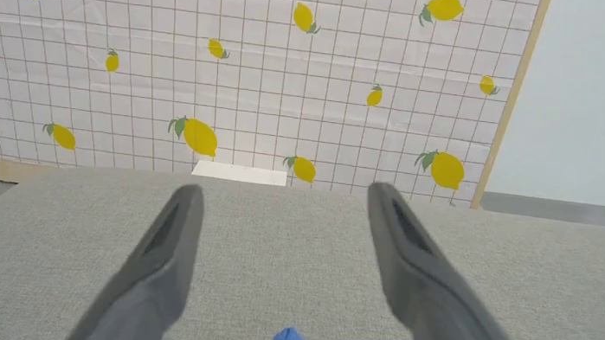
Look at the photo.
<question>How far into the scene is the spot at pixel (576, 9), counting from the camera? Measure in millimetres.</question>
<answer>998 mm</answer>
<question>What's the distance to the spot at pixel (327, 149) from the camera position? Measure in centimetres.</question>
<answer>100.0 cm</answer>
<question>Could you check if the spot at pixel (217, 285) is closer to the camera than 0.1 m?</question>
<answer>no</answer>
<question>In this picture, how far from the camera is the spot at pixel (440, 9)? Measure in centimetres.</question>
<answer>87.0 cm</answer>
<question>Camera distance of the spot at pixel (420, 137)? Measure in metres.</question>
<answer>0.986 m</answer>
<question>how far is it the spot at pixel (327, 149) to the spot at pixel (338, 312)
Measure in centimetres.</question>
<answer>70.8 cm</answer>
